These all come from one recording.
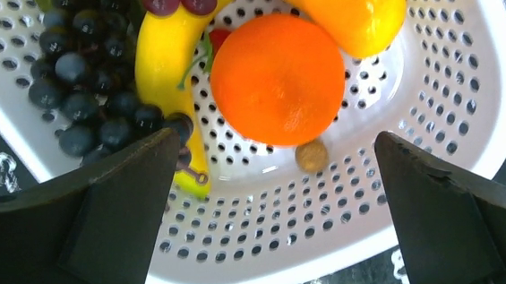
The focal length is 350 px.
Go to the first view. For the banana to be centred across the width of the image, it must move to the right.
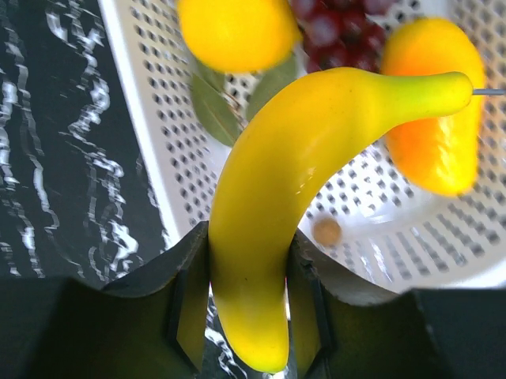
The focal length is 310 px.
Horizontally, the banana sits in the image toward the right.
